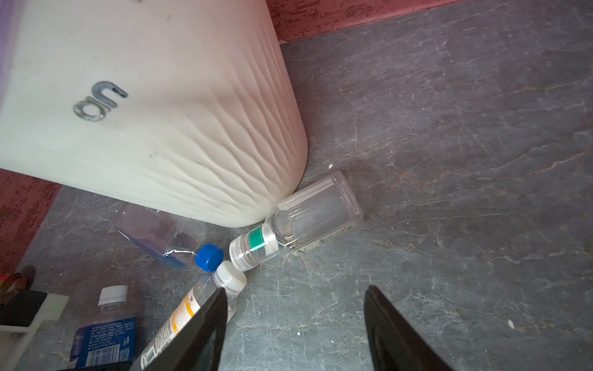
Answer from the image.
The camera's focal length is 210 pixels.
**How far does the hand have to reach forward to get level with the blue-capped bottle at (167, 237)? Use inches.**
6.0 in in the pointing direction.

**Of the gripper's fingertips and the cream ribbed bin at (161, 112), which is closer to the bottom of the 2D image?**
The gripper's fingertips are closer to the bottom edge than the cream ribbed bin at (161, 112).

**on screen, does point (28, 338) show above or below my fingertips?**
In the shot, point (28, 338) is below the fingertips.

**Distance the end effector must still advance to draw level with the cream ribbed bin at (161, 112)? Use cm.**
5.9 cm in the pointing direction.

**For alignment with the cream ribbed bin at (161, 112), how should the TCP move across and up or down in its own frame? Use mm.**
In the tool frame, pointing the fingers straight at the cream ribbed bin at (161, 112) calls for a shift of 72 mm to the left and 67 mm up.

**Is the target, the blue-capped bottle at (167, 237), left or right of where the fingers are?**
I'd say left.

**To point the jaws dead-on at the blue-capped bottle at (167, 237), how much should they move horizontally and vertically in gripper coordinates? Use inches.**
Move 6.4 in to the left and 3.8 in down.

